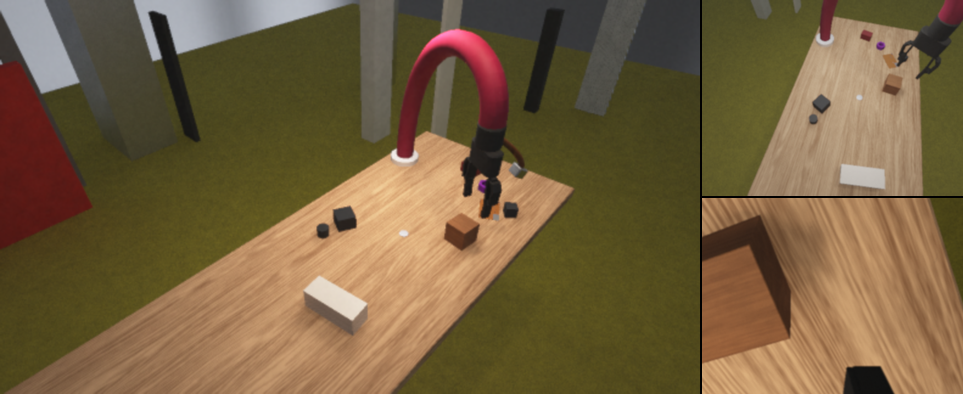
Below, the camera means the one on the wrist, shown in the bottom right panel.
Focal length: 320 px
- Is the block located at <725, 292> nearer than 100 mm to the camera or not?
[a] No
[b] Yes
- a
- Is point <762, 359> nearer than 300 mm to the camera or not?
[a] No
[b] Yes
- b
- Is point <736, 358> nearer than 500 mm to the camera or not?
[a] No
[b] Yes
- b
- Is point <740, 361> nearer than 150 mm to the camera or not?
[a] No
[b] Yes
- a
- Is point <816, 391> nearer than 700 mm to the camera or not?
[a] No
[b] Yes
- b
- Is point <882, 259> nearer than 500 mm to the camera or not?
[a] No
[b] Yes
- b
